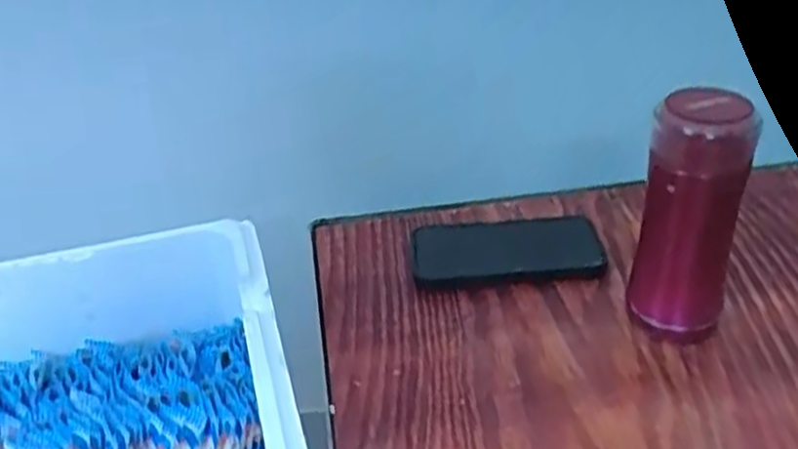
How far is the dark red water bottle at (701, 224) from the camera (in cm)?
55.1
